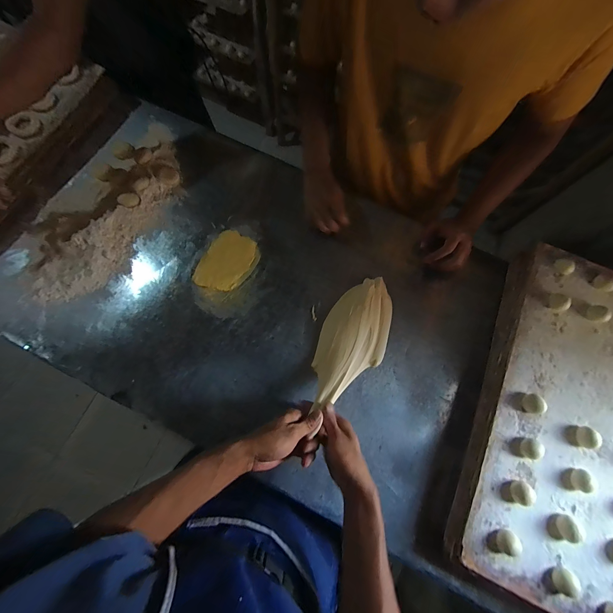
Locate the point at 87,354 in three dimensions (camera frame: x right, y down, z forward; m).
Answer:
(-0.426, 0.094, 0.526)

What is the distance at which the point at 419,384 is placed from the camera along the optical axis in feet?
1.74

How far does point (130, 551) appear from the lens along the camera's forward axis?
28.1cm

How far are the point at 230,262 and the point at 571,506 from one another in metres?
0.73

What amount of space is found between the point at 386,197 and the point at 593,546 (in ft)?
2.36

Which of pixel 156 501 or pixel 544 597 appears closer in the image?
pixel 156 501

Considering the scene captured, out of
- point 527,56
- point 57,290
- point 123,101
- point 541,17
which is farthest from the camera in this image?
point 123,101

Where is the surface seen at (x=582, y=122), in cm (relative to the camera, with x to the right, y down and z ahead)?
(132.4, -88.3, 129.5)

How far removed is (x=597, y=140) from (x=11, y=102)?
6.760 feet

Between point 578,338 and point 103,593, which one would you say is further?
point 578,338

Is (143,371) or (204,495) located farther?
(143,371)

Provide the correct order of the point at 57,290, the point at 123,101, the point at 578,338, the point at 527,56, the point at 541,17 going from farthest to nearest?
the point at 123,101, the point at 57,290, the point at 578,338, the point at 527,56, the point at 541,17

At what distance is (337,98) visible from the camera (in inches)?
20.99

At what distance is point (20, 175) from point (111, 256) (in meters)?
0.27

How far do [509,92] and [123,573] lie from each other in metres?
0.78

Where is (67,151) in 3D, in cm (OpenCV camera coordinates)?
(-57.1, -37.1, 64.5)

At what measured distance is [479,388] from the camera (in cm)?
53.0

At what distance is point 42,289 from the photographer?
1.839 feet

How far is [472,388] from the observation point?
21.02 inches

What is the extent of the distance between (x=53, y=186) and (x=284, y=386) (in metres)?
0.70

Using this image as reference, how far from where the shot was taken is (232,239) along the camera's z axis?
0.60 metres

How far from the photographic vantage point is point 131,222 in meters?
0.59

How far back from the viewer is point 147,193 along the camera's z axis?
2.007 ft
